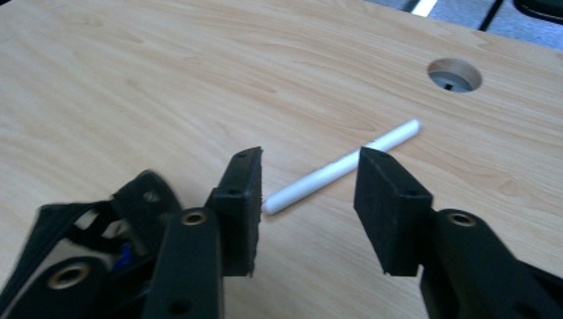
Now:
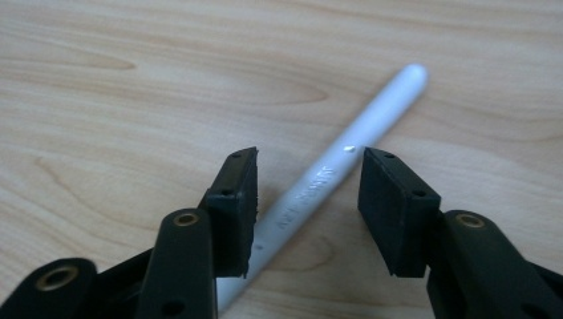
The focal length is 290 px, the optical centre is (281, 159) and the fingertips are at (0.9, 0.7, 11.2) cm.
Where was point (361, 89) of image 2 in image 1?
[372, 125]
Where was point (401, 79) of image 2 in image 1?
[405, 125]
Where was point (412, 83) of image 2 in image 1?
[411, 128]
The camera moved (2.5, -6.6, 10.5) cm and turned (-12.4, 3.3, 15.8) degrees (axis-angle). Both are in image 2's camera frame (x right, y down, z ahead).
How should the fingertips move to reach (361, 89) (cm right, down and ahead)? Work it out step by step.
Match in image 1: (372, 125)
Lens distortion: small
Corrected for the turn = (372, 125) rotated by (12.4, -3.3, -15.8) degrees = (337, 38)
Shift in y = 38 - 89 = -51 px
Pixels from centre = 38 - 159 = -121 px
Depth = (focal length · move down - pixels from centre · move ahead) / shift = (290 · (-6.6) - (-121) · 10.5) / (-51) = (-1914 - (-1270.5)) / (-51) = -643.5 / (-51) = 12.6 cm
Right of the camera = (x - centre x) · depth / focal length = (361 - 281) · 12.6 / 290 = 3.5 cm
Down from the camera = (y - centre y) · depth / focal length = (89 - 159) · 12.6 / 290 = -3.0 cm
Offset = (right, down, depth) - fingertips = (3.5, -3.0, 12.6) - (0.9, 0.7, 11.2) = (2.6, -3.7, 1.4) cm
Between the fingers? no
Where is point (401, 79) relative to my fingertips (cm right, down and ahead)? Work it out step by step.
Match in image 1: (405, 125)
Lens distortion: small
Corrected for the turn = (405, 125) rotated by (12.4, -3.3, -15.8) degrees = (370, 29)
Shift in y = 29 - 79 = -50 px
Pixels from centre = 29 - 159 = -130 px
Depth = (focal length · move down - pixels from centre · move ahead) / shift = (290 · (-6.6) - (-130) · 10.5) / (-50) = (-1914 - (-1365)) / (-50) = -549 / (-50) = 11.0 cm
Right of the camera = (x - centre x) · depth / focal length = (401 - 281) · 11.0 / 290 = 4.6 cm
Down from the camera = (y - centre y) · depth / focal length = (79 - 159) · 11.0 / 290 = -3.0 cm
Offset = (right, down, depth) - fingertips = (4.6, -3.0, 11.0) - (0.9, 0.7, 11.2) = (3.7, -3.7, -0.2) cm
Between the fingers? no
